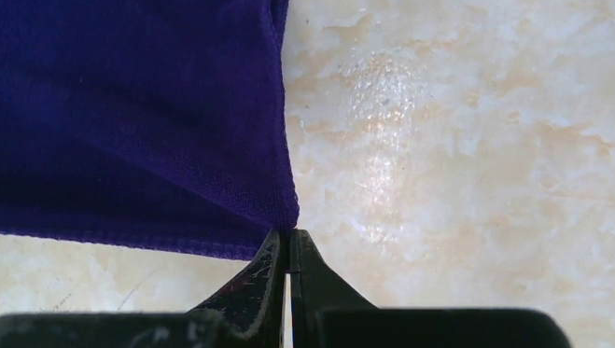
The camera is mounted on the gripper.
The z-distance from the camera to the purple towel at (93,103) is 0.233 metres.
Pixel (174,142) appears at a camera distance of 0.229 metres.
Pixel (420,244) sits 0.275 metres from the camera.
